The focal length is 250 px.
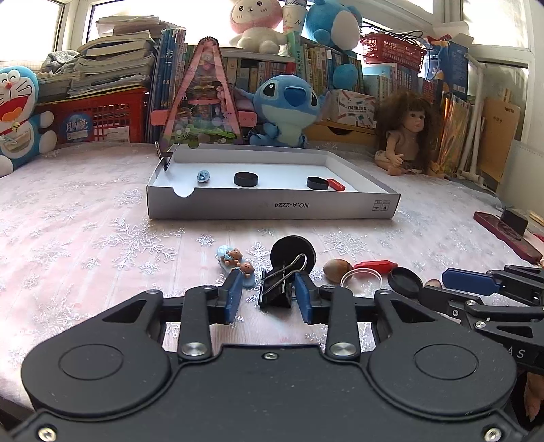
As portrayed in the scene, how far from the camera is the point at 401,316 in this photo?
8.2cm

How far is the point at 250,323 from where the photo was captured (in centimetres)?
14.4

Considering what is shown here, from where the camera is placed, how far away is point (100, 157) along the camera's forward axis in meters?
0.409

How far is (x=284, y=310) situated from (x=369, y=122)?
2.164ft

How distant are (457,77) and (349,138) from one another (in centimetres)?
52.3

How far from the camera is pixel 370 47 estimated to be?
64.5cm

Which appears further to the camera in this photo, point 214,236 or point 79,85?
point 79,85

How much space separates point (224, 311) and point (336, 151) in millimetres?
597

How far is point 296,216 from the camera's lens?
274 mm

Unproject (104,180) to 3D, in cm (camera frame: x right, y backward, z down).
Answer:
(-24.5, -31.4, -5.1)

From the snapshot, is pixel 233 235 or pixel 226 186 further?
pixel 226 186

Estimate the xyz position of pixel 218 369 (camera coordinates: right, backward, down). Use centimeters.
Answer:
(-1.3, -5.2, 3.7)

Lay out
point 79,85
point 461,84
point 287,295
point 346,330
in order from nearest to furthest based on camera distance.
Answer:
point 346,330, point 287,295, point 79,85, point 461,84

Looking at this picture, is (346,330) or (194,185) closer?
(346,330)

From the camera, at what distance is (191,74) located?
0.421 meters

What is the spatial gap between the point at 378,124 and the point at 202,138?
0.460 metres

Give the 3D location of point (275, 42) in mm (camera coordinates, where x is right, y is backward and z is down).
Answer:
(14, -581, -473)

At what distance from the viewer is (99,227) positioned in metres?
0.209

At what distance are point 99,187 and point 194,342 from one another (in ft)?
1.051

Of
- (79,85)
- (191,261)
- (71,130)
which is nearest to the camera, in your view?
(191,261)

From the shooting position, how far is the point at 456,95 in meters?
0.640

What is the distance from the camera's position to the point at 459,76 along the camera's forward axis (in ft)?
2.000

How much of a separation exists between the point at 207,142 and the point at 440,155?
73.2 centimetres
